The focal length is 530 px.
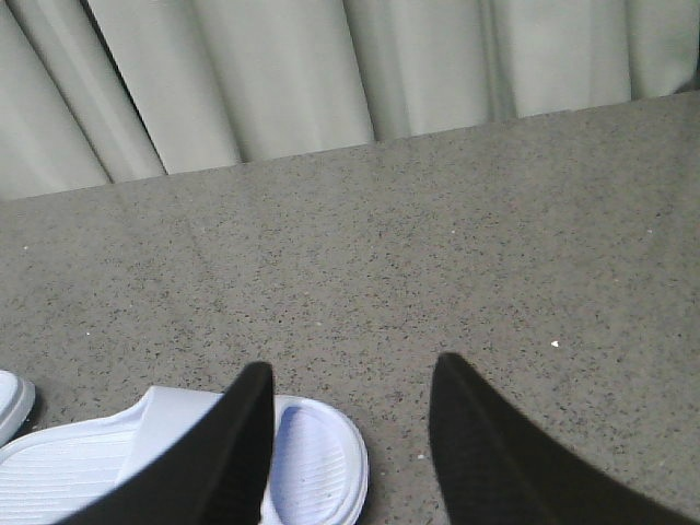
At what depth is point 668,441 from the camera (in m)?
0.293

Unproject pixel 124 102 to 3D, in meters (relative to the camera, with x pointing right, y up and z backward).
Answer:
(-0.264, 0.171, -0.620)

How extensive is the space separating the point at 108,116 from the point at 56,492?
44.6 cm

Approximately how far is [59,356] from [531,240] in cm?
39.9

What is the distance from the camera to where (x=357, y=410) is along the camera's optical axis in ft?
1.132

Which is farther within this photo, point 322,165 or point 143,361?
point 322,165

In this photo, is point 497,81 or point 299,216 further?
point 497,81

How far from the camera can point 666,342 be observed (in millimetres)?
342

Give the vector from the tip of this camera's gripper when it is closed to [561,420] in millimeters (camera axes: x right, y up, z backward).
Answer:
(120, -67, -196)

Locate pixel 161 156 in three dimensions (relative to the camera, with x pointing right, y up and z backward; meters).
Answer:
(-0.236, 0.115, -0.659)

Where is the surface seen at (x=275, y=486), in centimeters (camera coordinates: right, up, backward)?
(-4.3, -12.9, -29.6)

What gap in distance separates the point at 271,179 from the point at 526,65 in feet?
1.016

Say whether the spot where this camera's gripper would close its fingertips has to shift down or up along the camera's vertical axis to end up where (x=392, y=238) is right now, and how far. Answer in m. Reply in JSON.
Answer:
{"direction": "up", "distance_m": 0.043}

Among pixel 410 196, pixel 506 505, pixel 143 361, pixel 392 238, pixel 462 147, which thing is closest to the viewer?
pixel 506 505

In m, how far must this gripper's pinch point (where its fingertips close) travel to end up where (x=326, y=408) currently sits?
0.211

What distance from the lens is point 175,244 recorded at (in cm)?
54.2

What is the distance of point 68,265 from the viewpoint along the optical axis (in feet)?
1.793

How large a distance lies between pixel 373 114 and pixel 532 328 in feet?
1.158

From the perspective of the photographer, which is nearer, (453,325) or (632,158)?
(453,325)

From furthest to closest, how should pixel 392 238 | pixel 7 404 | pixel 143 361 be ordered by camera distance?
pixel 392 238 → pixel 143 361 → pixel 7 404

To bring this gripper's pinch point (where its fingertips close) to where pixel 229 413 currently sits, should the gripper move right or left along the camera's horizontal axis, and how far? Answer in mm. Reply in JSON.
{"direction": "left", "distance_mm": 21}

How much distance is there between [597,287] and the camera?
39.0cm

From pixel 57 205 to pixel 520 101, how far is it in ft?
1.858

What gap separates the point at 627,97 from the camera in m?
0.602

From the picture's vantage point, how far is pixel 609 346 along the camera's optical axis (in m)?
0.348

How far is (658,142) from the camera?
523 millimetres

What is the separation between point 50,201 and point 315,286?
419 mm
